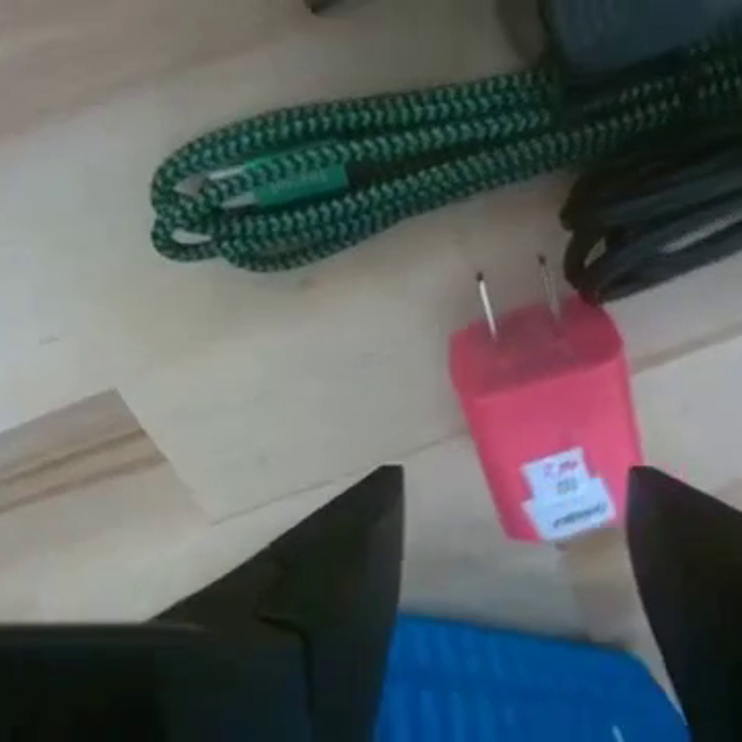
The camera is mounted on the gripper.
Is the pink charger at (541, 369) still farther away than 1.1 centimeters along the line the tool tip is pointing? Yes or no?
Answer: Yes
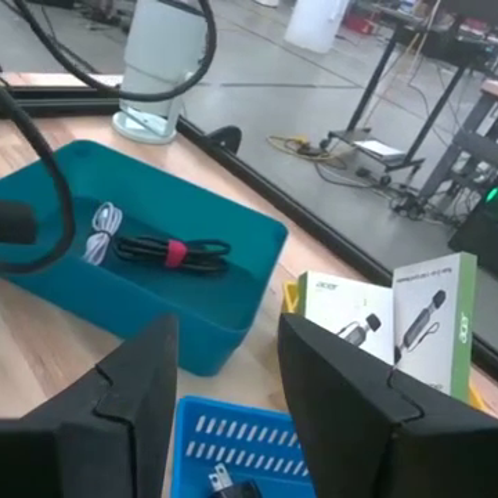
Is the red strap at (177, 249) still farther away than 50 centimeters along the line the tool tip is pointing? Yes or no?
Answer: No
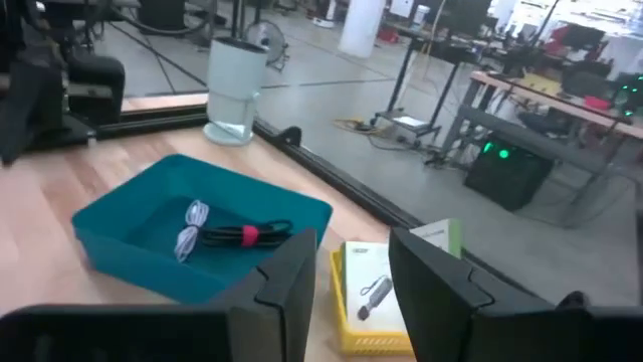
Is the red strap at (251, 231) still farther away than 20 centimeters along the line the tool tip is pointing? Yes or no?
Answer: Yes
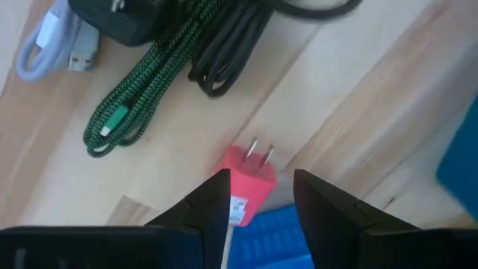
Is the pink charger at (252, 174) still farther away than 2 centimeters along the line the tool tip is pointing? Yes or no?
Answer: Yes
